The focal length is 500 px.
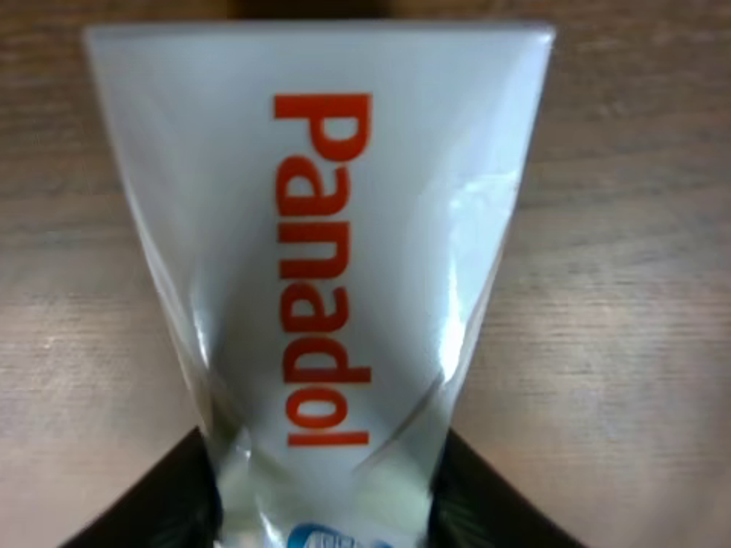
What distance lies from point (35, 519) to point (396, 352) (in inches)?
5.56

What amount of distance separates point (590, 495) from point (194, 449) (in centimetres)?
12.4

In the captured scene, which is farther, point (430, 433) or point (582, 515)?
point (582, 515)

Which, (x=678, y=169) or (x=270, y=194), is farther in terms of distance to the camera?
(x=678, y=169)

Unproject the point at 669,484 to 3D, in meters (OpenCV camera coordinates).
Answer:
(0.088, 0.061, 0.150)

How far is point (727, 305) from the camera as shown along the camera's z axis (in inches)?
4.74

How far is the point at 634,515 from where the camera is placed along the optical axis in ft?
0.511

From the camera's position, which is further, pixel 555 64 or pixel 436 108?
pixel 555 64

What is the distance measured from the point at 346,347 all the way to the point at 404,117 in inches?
1.33

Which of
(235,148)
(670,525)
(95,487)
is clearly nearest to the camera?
(235,148)

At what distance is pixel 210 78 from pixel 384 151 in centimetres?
2.5

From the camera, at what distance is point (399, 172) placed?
0.227ft

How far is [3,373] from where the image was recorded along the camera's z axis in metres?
0.117

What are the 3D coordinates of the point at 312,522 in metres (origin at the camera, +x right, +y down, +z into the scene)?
(-0.009, 0.040, 0.080)

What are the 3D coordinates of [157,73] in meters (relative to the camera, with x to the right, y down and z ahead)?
(-0.028, -0.027, 0.064)

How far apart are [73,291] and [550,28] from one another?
111 mm

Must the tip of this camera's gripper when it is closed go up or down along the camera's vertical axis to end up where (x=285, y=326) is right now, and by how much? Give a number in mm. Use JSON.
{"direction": "up", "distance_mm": 26}

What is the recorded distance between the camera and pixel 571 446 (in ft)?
0.459

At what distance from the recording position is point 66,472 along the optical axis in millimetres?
134

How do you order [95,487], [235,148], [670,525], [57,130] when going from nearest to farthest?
[235,148]
[57,130]
[95,487]
[670,525]

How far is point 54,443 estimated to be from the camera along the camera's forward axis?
0.129 m

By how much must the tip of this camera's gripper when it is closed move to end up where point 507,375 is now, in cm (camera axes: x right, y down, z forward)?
(4.4, -0.9, 3.1)

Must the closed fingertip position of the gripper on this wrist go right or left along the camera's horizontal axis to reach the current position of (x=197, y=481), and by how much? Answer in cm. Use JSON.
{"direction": "left", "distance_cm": 1.8}

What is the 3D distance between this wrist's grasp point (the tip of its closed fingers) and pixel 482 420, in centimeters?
5.5

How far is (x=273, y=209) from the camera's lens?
2.68 inches

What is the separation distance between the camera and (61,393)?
0.395 ft

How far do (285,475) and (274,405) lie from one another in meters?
0.012
